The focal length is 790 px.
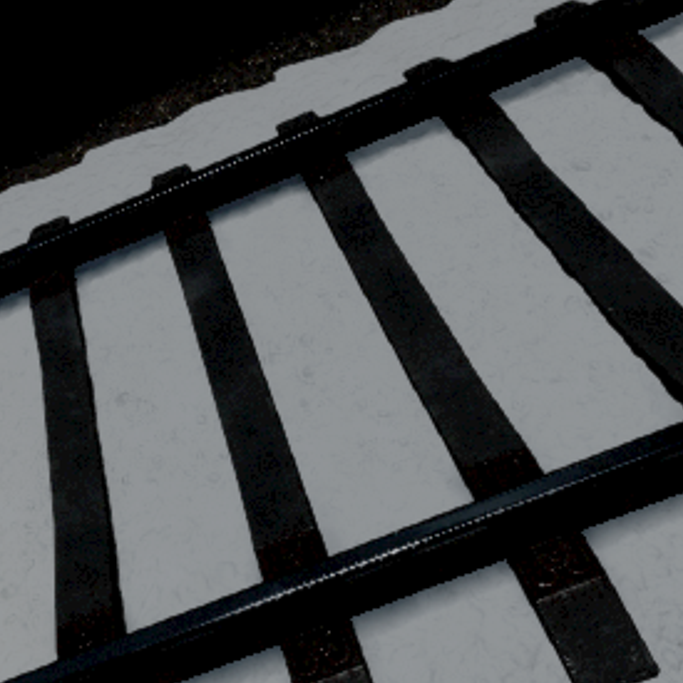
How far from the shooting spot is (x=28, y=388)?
3642 mm

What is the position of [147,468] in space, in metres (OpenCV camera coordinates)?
(-0.81, 0.51, 3.27)

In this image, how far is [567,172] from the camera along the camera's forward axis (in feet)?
12.4

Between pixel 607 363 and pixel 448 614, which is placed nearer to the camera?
pixel 448 614

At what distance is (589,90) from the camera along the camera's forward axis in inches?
159

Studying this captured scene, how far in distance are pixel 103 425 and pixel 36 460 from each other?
13.0 inches

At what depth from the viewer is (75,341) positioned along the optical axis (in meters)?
3.68

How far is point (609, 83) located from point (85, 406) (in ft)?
9.63

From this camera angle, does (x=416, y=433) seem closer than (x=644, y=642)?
No

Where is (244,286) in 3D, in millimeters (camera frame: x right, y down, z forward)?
(-477, -269, 3753)

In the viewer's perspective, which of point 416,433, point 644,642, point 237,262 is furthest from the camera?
point 237,262

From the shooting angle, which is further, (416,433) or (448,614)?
(416,433)

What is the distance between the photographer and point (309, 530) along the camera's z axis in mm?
2869

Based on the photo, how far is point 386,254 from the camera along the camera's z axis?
143 inches

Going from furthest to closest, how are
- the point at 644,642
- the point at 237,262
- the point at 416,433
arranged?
1. the point at 237,262
2. the point at 416,433
3. the point at 644,642

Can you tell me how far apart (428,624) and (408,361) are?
98 cm

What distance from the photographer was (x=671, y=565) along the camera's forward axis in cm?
272

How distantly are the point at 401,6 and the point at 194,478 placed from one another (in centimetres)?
341

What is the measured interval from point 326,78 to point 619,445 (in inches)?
116

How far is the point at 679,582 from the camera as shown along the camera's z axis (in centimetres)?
269

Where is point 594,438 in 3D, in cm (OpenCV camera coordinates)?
(83, 30, 300)

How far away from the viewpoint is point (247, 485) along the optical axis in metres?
3.07

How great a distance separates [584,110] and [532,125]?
0.24 m
